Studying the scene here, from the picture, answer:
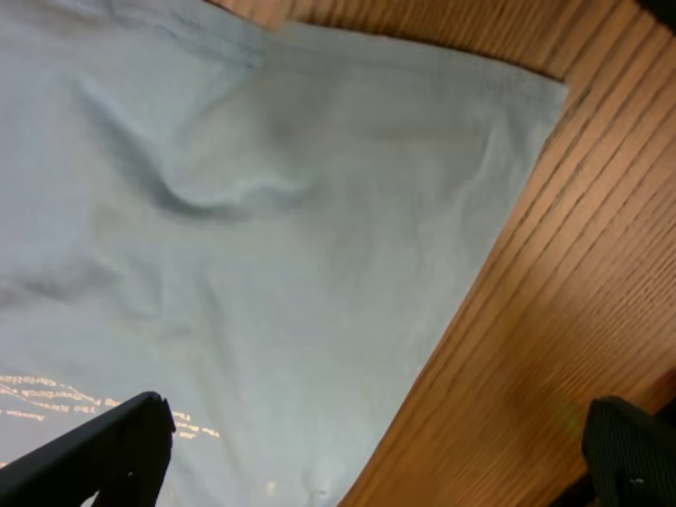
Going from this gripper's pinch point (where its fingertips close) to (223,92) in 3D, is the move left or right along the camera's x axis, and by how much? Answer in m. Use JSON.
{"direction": "left", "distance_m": 0.055}

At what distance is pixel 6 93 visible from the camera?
19.7cm

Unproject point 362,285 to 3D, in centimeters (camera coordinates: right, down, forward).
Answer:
(1.3, 1.6, 23.6)

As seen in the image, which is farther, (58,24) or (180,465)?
(180,465)

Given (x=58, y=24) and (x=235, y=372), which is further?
(x=235, y=372)

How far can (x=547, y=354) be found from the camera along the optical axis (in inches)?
9.99

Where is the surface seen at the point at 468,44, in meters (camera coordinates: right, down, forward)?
(0.052, -0.083, 0.175)

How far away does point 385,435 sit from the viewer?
29.5cm

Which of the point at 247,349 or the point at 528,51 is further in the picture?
the point at 247,349

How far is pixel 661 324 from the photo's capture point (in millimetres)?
239

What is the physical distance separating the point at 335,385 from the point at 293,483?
4.01 inches

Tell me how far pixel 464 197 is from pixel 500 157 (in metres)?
0.024

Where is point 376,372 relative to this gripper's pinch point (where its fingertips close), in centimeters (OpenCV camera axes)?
(1.5, 3.5, 17.2)

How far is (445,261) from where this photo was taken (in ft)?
0.741

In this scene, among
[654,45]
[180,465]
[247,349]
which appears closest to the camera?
[654,45]

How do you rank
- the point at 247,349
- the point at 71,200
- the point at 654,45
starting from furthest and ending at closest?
1. the point at 247,349
2. the point at 71,200
3. the point at 654,45

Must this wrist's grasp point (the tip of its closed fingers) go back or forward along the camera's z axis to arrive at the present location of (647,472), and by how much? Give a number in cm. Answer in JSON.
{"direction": "back", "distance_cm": 2.4}

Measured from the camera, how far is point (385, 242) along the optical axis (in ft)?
0.730

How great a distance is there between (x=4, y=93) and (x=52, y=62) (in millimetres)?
26

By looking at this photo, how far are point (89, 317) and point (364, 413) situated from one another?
165 mm

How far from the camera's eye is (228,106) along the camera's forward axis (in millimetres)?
193

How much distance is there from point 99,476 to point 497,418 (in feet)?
0.851

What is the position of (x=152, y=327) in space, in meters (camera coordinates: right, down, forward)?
(-0.099, 0.040, 0.256)

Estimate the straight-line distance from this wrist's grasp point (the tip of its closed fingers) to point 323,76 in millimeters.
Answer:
140

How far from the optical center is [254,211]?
21.8 centimetres

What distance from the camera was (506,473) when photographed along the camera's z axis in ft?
1.020
